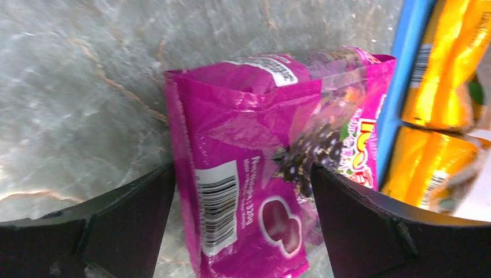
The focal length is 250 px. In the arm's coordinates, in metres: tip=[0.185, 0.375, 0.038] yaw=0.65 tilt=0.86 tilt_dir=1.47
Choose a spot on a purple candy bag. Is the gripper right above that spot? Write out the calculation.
Purple candy bag: pixel (260, 102)
Where the gripper would land: (241, 167)
Error right in the image ≈ -0.016 m, ignoring height (the point only appears right of the landing spot because of the viewpoint)
Error up in the image ≈ 0.045 m
Image right, in the arm's axes = (cos(yaw), sin(yaw)) = (cos(0.65), sin(0.65)) = (0.796, 0.605)
Image up, in the arm's axes = (-sin(yaw), cos(yaw)) = (-0.605, 0.796)
Move = error right × image right + error up × image up = -0.016 × (0.796, 0.605) + 0.045 × (-0.605, 0.796) = (-0.040, 0.026) m
Goal = tip + move = (0.185, 0.375) + (-0.040, 0.026) = (0.145, 0.401) m
Length of the move = √((-0.040)² + 0.026²) = 0.048 m
Lined up (within 0.02 m)? 0.048 ≥ 0.02, so no
